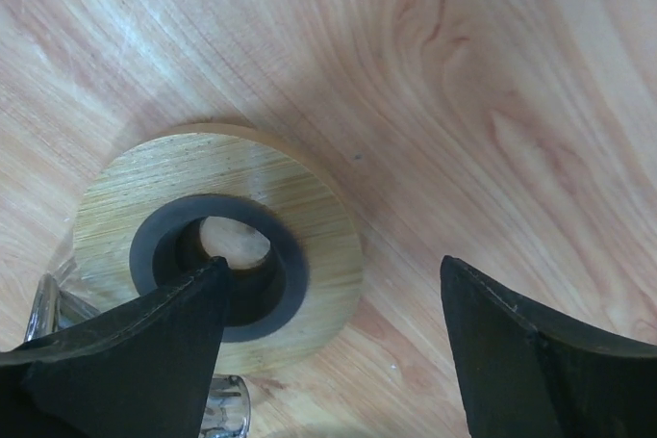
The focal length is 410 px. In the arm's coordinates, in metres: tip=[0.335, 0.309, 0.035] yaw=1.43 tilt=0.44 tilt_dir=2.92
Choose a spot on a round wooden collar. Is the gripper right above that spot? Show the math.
Round wooden collar: pixel (211, 163)
Going straight down, the gripper lands at: (319, 268)
Gap right in the picture ≈ -0.031 m
Gap up in the picture ≈ 0.042 m
Picture right, in the arm's axes = (cos(yaw), sin(yaw)) = (cos(1.43), sin(1.43)) = (0.140, 0.990)
Picture up, in the arm's axes = (-sin(yaw), cos(yaw)) = (-0.990, 0.140)
Move = gap right × picture right + gap up × picture up = -0.031 × (0.140, 0.990) + 0.042 × (-0.990, 0.140) = (-0.046, -0.025) m
Goal = tip + move = (0.335, 0.309) + (-0.046, -0.025) = (0.289, 0.284) m
Distance to move = √((-0.046)² + (-0.025)²) = 0.052 m
Lined up (within 0.02 m)? 0.052 ≥ 0.02, so no
